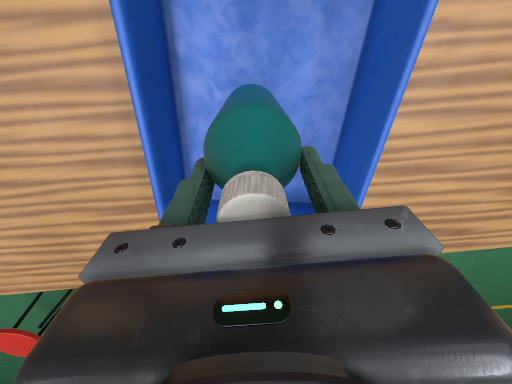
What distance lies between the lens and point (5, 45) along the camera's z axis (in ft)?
1.153

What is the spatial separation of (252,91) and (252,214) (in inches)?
5.50

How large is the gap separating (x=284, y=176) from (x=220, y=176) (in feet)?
0.119

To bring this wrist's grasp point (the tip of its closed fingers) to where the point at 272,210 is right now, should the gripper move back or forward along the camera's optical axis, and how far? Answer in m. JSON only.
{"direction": "back", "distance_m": 0.082}

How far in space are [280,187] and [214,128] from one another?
65mm

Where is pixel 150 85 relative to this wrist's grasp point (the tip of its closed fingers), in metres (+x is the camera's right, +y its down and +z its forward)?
(-0.146, -0.126, 0.134)

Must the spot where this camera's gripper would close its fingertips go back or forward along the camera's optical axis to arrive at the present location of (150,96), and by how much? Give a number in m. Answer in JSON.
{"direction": "forward", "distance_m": 0.135}

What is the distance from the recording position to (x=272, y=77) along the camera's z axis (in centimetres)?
37.8

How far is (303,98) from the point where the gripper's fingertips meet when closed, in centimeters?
29.3

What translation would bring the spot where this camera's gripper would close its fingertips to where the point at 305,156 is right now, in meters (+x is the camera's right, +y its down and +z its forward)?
(0.033, -0.002, -0.021)

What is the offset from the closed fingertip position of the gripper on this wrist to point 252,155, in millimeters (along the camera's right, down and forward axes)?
(-2, 3, -54)

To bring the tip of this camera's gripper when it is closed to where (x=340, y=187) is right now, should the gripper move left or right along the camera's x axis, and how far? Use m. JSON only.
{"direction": "right", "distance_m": 0.043}

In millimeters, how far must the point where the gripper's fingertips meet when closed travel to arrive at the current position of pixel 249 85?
118

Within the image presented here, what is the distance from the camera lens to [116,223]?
0.547 meters

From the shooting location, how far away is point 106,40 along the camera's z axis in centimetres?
35.1

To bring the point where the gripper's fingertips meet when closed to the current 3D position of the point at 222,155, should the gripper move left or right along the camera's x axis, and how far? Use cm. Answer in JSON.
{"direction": "left", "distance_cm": 1.9}

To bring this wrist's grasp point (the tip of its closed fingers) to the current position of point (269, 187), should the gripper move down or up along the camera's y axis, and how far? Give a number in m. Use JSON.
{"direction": "down", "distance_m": 0.020}

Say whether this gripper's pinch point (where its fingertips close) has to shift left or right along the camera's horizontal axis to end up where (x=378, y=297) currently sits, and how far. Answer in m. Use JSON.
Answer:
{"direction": "right", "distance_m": 0.029}

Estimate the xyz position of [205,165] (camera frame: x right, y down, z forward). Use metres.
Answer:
(-0.035, -0.018, 0.148)

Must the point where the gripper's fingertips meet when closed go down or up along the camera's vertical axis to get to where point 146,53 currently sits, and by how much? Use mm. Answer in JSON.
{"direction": "up", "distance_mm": 161}
